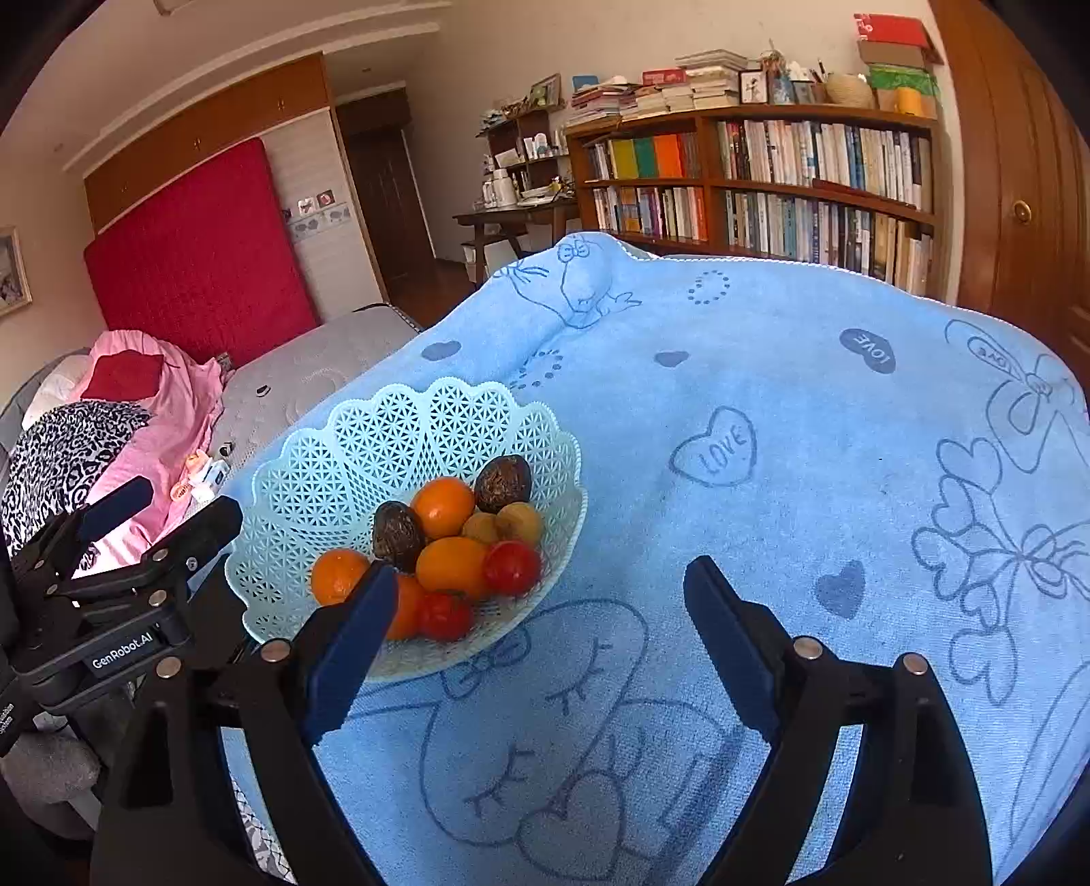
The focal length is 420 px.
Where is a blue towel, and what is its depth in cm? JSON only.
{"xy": [876, 456], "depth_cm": 22.6}
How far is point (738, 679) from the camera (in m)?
0.070
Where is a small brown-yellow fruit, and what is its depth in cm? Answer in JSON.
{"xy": [516, 521], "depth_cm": 21.7}
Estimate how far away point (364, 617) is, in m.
0.084
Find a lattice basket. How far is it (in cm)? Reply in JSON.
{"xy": [380, 447], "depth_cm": 29.9}
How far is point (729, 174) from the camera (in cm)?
111.9
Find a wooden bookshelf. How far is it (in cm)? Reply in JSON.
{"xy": [584, 136], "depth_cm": 155.5}
